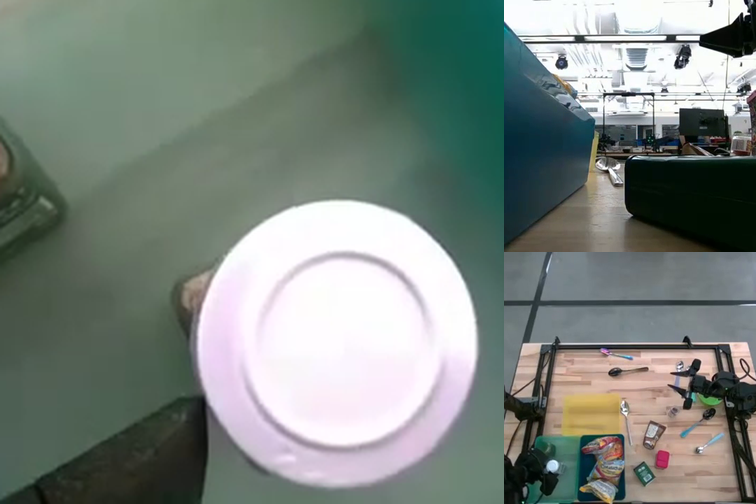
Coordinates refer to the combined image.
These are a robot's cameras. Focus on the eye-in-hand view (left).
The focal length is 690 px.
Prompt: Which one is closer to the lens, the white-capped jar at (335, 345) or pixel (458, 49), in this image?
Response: The white-capped jar at (335, 345).

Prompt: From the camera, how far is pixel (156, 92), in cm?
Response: Roughly 21.2 cm.

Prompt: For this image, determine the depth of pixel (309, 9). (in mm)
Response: Roughly 218 mm.

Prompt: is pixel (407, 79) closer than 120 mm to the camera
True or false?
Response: False.

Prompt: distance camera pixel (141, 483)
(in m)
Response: Roughly 0.081 m.

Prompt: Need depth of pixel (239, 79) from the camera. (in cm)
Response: Roughly 21.5 cm.

